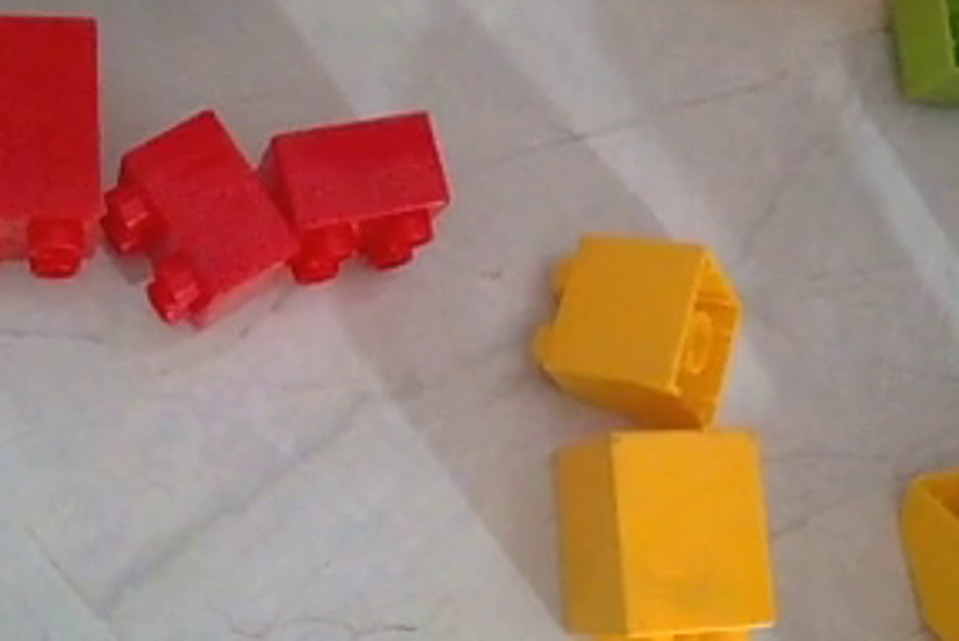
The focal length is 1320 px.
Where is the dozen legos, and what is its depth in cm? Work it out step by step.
Pixel: (662, 545)
Opposite edges: (561, 552), (768, 533)
Size in pixels = sqrt((768 - 561)^2 + (552 - 533)^2) = 208 px
Actual size ≈ 4.2 cm
Distance from the camera = focal length * actual size / size in pixels = 1320 * 4.2 / 208 = 26.7 cm
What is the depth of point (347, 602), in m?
0.259
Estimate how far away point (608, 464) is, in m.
0.255
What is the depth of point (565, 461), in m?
0.275
